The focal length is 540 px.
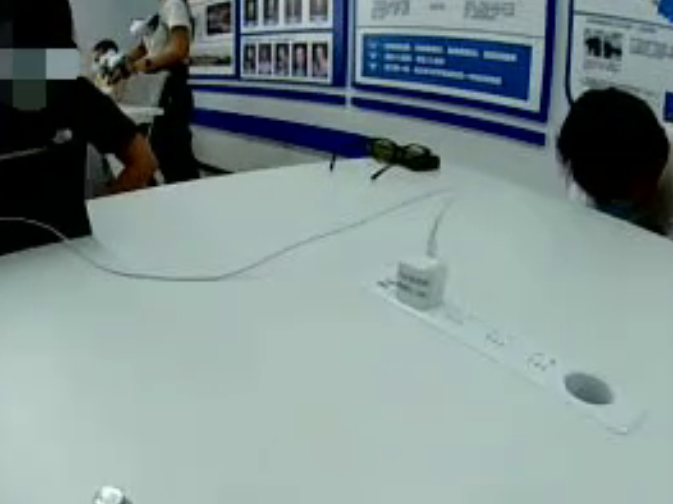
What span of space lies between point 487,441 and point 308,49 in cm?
314.9

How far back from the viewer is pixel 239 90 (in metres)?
3.810

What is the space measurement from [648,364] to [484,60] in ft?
6.983

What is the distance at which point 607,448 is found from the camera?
0.296 meters

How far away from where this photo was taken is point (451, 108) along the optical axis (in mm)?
2478

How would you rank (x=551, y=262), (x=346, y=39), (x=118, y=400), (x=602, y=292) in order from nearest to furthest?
(x=118, y=400) < (x=602, y=292) < (x=551, y=262) < (x=346, y=39)

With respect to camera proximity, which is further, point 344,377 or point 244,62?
point 244,62

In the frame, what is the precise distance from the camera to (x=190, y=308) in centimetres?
43.5

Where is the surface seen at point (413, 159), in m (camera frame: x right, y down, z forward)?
(0.146, -0.176, 1.009)

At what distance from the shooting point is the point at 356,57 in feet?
9.381

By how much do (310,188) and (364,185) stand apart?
0.095 meters

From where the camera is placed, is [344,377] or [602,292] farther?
[602,292]

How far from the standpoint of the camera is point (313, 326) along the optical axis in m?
0.418

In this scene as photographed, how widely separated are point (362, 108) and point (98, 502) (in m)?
2.915

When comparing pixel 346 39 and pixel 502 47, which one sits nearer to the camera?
pixel 502 47

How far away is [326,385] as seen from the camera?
343mm

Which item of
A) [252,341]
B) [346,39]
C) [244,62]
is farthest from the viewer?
[244,62]

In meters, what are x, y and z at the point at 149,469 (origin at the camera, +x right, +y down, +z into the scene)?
(-0.098, 0.114, 0.255)

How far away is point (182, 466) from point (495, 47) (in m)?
2.339

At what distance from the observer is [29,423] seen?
277 millimetres

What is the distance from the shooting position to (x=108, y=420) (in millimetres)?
288

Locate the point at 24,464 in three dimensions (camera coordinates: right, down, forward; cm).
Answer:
(-17.1, 11.3, 24.4)

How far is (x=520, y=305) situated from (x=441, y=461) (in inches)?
9.55
